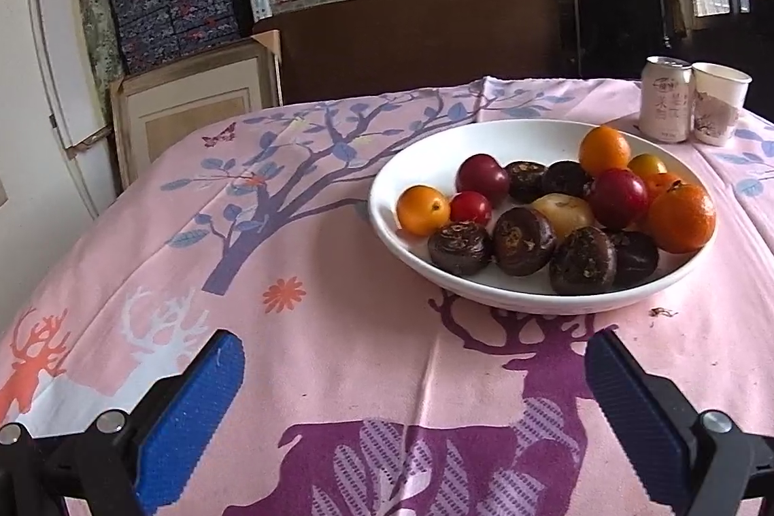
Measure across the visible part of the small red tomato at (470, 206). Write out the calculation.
Physical size: about 3.0 cm
Edge pixels: (449, 205), (493, 209)
Size in pixels = sqrt((493 - 449)^2 + (209 - 205)^2) = 44 px
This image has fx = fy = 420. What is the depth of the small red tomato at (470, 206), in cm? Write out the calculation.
Distance from the camera = focal length * physical size / size in pixels = 420 * 3.0 / 44 = 28.6 cm
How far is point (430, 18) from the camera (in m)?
1.081
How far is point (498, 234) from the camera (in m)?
0.247
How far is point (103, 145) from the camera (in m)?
1.165
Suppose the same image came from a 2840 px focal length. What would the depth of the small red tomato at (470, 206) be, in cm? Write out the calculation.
Distance from the camera = focal length * physical size / size in pixels = 2840 * 3.0 / 44 = 193.6 cm
